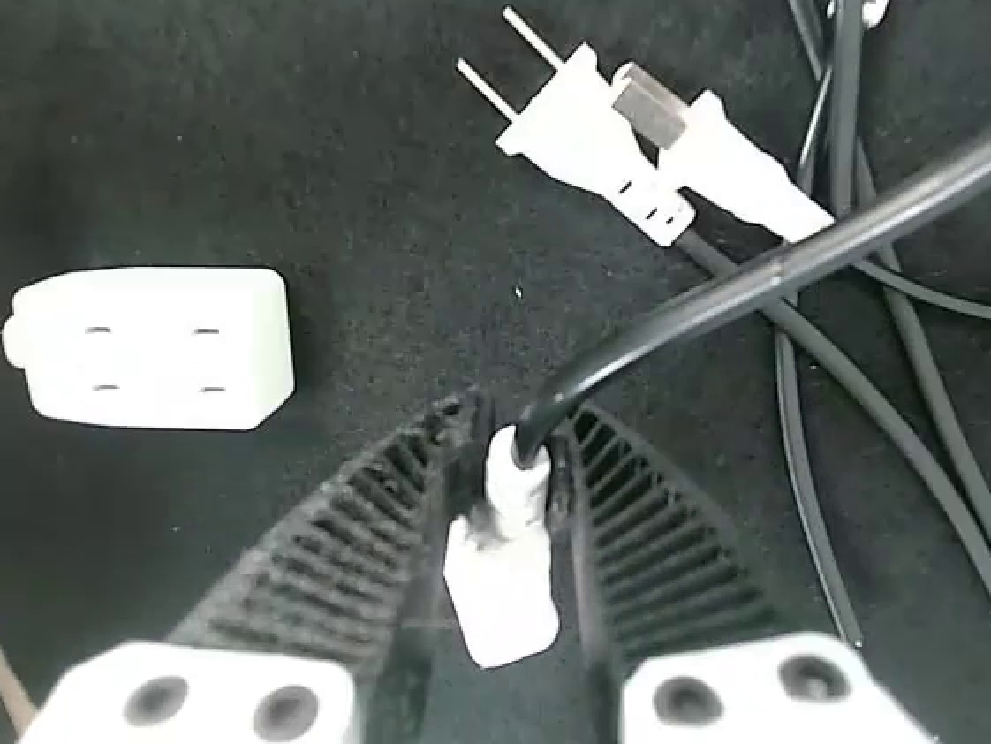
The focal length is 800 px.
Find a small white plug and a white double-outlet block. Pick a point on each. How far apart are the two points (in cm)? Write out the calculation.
Small white plug: at (499, 550), depth ≈ 12.9 cm
White double-outlet block: at (149, 349), depth ≈ 15.4 cm
Difference across the image ≈ 7.5 cm
Depth difference = 15.4 - 12.9 = 2.5 cm
Total distance = √(difference across the image² + depth difference²) = √(7.5² + 2.5²) = 7.9 cm
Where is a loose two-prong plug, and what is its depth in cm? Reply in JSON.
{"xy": [594, 126], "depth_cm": 14.7}
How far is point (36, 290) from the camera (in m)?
0.154
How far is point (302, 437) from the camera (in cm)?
17.7
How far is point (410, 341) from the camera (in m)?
0.170
